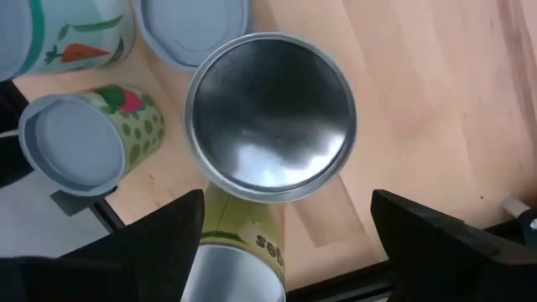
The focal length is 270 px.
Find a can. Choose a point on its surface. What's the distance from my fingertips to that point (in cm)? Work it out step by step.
Where the fingertips would meet: pixel (292, 199), depth: about 10.9 cm
Can: pixel (92, 130), depth: about 15.7 cm
Forward = object depth - fingertip depth = 15.7 - 10.9 = 4.8 cm
Right of the fingertips: about -11.1 cm
Down from the fingertips: about -3.1 cm
Distance = sqrt(forward^2 + right^2 + down^2) = sqrt(4.8^2 + (-11.1)^2 + (-3.1)^2) = 12.5 cm
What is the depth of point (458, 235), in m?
0.068
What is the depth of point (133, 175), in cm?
22.7
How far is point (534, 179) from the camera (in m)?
0.206
